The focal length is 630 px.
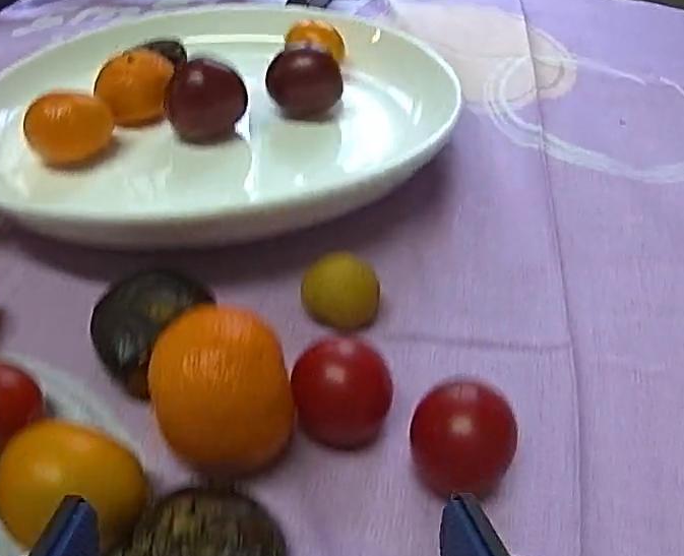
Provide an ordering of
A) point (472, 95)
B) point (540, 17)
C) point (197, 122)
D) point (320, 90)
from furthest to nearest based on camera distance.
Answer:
point (540, 17) → point (472, 95) → point (320, 90) → point (197, 122)

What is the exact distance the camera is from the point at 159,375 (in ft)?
0.505

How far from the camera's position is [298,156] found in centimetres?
29.0

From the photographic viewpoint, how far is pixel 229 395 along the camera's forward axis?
5.90 inches

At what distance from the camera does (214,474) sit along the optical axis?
16.6 cm

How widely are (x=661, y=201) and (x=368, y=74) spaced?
17.5 centimetres

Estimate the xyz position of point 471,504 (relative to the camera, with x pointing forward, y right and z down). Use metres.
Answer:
(0.109, 0.025, 0.041)

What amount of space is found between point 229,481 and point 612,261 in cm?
17.7

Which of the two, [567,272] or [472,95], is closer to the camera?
[567,272]

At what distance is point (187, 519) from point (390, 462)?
6.4cm

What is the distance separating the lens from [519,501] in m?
0.167

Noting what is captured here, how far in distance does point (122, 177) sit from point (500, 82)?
0.227m

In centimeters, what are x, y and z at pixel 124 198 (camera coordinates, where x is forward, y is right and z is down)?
(26.2, -9.4, -3.6)

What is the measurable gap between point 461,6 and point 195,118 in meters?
0.277

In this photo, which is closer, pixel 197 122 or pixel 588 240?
pixel 588 240

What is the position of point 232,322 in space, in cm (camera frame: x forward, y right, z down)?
(16.3, -2.9, 1.2)

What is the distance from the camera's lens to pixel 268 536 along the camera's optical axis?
5.53 inches

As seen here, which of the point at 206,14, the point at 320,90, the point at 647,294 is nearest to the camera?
the point at 647,294

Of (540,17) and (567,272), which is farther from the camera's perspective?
(540,17)

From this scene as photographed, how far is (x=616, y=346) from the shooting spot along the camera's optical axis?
212 mm

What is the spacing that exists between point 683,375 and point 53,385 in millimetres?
220

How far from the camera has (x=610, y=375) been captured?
201 millimetres

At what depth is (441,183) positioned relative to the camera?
0.937ft
